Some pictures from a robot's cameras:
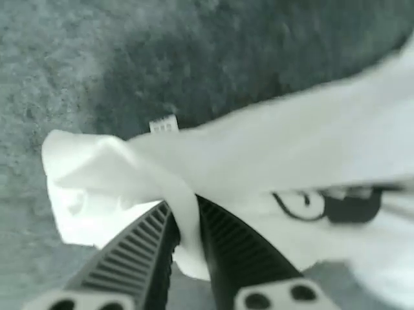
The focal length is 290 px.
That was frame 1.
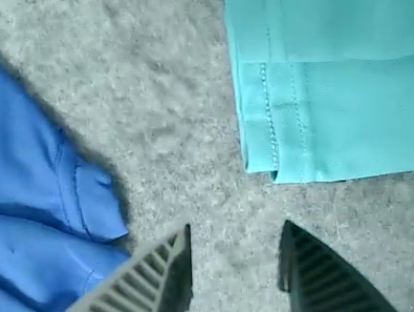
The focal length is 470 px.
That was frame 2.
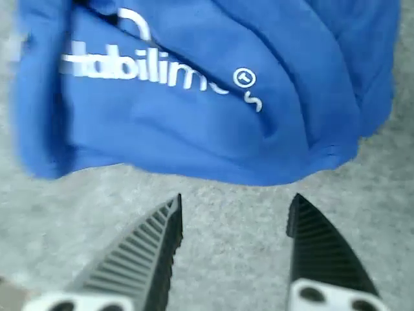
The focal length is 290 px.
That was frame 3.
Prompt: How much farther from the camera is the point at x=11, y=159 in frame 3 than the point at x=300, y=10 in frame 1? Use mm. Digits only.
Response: 85

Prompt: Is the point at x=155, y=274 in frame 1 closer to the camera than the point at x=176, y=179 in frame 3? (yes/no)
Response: Yes

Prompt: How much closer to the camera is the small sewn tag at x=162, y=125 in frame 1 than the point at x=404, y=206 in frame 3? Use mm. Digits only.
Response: 38

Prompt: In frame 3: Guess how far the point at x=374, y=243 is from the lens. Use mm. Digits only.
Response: 208

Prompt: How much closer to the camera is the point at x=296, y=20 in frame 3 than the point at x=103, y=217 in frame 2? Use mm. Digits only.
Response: 74

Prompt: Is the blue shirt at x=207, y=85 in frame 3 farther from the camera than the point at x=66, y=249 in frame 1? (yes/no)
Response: No

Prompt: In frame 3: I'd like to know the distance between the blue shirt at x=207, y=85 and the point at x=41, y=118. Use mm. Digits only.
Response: 100

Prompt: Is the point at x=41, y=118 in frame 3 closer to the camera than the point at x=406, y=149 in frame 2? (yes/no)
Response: Yes

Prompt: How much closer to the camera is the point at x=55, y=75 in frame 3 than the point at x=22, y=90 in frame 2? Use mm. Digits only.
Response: 53

